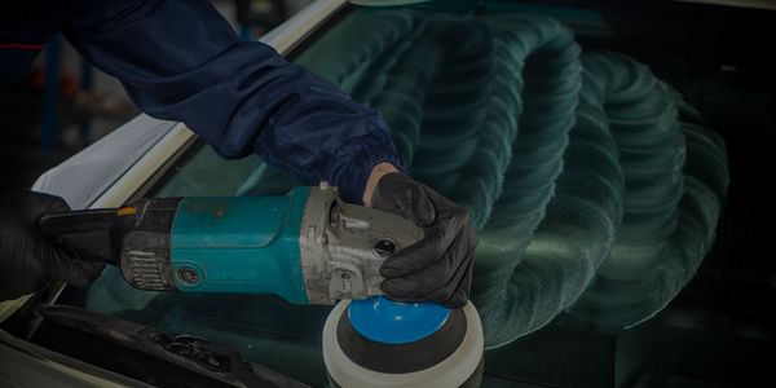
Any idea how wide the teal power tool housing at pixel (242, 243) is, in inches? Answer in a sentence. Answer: To grasp the teal power tool housing at pixel (242, 243), the gripper must open about 4.2 inches.
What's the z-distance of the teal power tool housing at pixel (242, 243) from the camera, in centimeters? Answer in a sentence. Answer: The teal power tool housing at pixel (242, 243) appears at a camera distance of 130.6 centimeters.
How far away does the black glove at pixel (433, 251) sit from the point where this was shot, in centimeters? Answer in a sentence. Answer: The depth of the black glove at pixel (433, 251) is 125.7 centimeters.
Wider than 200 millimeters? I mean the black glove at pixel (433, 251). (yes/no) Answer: no
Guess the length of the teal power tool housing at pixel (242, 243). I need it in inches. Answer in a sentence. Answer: The longest side of the teal power tool housing at pixel (242, 243) is approximately 16.6 inches.
